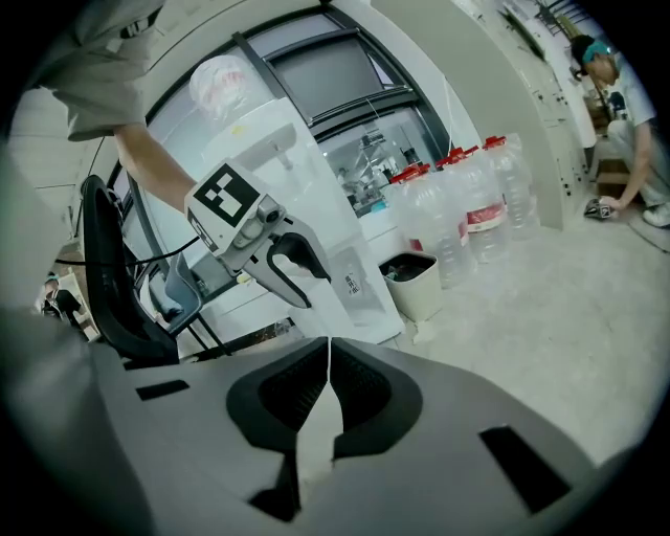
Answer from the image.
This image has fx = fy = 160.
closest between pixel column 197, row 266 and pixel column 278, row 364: pixel column 278, row 364
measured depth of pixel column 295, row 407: 2.8 inches
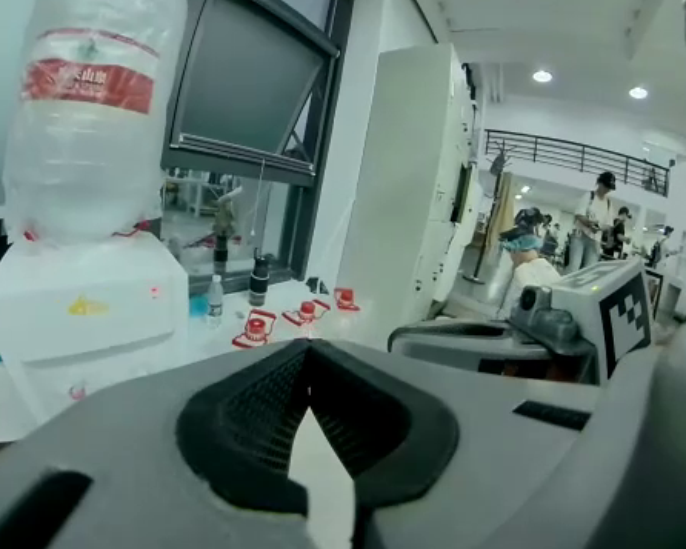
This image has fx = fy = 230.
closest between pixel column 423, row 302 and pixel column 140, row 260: pixel column 140, row 260
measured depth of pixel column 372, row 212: 46.9 inches
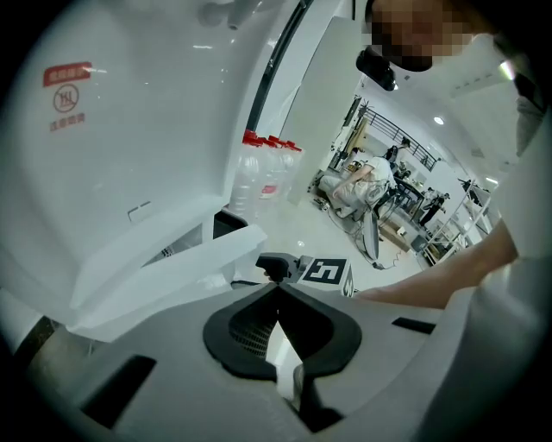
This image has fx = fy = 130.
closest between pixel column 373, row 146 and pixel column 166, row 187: pixel column 166, row 187
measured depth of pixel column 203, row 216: 7.4 inches
